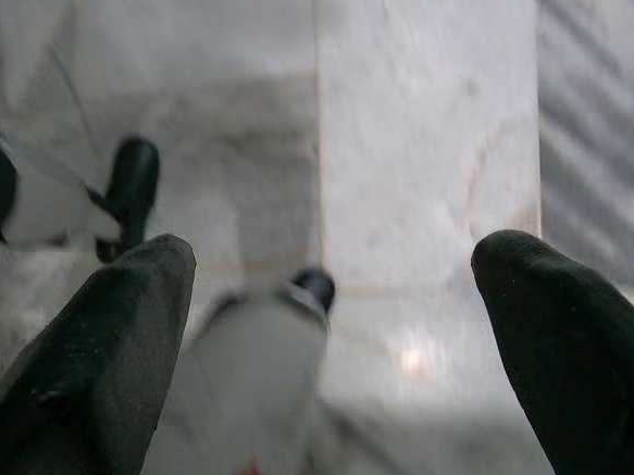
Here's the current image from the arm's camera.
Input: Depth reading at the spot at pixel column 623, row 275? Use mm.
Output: 577 mm
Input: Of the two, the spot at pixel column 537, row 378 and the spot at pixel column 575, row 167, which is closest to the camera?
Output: the spot at pixel column 537, row 378
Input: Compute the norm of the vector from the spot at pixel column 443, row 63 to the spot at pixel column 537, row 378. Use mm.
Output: 580 mm
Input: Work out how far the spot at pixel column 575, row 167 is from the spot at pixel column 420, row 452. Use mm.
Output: 437 mm
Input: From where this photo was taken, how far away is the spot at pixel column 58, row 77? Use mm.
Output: 639 mm
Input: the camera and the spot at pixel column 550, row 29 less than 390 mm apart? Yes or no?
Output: no
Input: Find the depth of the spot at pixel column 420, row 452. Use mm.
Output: 615 mm
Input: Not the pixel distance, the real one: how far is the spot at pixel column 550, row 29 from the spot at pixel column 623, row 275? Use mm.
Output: 334 mm
